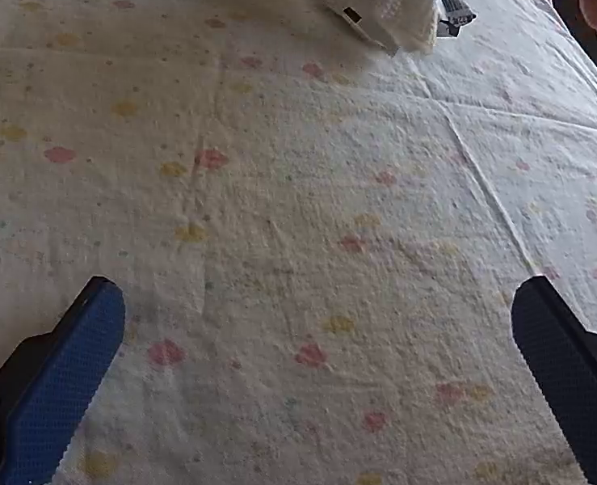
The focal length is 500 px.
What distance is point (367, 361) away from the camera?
5.76 inches

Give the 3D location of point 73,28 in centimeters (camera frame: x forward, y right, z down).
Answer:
(16.3, -8.7, -7.8)

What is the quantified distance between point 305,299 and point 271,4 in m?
0.15

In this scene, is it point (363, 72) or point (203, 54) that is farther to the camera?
point (363, 72)

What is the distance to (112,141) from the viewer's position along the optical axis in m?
0.15

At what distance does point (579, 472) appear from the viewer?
15.3 centimetres

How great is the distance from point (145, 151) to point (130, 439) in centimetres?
8.8

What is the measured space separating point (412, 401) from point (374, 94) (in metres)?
0.14

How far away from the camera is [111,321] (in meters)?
0.11

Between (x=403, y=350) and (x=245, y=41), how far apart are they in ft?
0.46

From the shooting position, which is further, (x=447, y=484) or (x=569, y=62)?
(x=569, y=62)

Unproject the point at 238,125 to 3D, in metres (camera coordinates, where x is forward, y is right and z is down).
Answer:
(0.174, -0.022, -0.041)

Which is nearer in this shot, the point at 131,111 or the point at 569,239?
the point at 131,111

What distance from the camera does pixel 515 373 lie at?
167 mm

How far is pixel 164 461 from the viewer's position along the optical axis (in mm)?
109

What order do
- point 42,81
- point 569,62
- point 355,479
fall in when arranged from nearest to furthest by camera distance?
point 355,479, point 42,81, point 569,62

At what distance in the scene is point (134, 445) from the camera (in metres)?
0.11

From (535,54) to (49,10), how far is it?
35.0cm

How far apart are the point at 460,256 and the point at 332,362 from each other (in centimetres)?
7.4

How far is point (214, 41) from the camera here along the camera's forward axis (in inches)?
7.54

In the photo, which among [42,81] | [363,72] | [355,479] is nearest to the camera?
[355,479]

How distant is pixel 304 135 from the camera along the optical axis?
185 mm

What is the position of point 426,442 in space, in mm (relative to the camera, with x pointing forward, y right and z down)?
(140, 38, 62)
